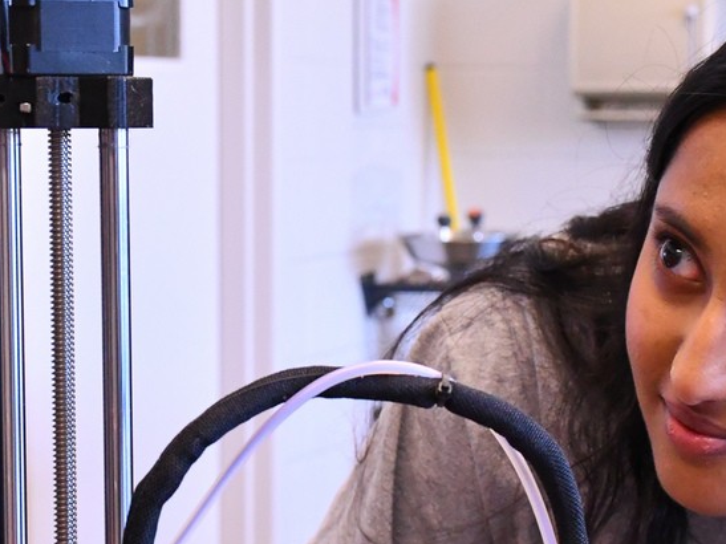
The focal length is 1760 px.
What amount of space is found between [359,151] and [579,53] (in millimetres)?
448

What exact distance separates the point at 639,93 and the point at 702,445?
85.3 inches

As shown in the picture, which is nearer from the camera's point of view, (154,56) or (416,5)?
(154,56)

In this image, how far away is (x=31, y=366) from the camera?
7.70ft

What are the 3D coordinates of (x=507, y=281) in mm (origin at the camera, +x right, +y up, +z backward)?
(118, -8, -1428)

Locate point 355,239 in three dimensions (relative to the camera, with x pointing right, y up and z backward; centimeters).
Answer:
(-1, 6, -316)

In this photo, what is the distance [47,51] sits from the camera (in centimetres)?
82

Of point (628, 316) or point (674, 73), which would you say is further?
point (674, 73)

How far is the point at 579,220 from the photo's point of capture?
1.45 meters

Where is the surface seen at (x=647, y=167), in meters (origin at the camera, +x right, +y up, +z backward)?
(0.21, 0.08, -1.29)

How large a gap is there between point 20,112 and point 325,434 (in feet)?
7.31

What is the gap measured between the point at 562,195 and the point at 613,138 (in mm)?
149

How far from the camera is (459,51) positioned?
11.3 feet

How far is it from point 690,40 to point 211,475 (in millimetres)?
1153

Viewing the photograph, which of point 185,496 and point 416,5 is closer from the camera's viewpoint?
point 185,496

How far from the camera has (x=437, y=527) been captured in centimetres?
137

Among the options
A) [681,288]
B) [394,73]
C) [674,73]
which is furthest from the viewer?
[394,73]

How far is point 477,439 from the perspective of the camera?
4.45ft

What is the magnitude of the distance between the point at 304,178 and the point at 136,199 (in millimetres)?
452

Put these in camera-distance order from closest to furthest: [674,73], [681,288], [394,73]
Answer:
[681,288]
[674,73]
[394,73]

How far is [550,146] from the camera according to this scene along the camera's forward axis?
133 inches

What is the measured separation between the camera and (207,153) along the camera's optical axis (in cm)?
283

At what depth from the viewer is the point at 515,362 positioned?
1.38 metres
